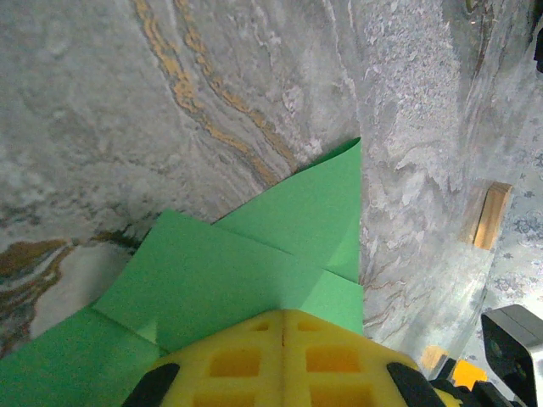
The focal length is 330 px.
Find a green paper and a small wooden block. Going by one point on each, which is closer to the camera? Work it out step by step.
Green paper: pixel (87, 360), depth ≈ 5.3 cm
Small wooden block: pixel (498, 192), depth ≈ 30.0 cm
Depths: 5.3 < 30.0
Closer: green paper
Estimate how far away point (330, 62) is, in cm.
8.0
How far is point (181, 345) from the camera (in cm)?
6.7
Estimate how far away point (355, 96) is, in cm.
9.2
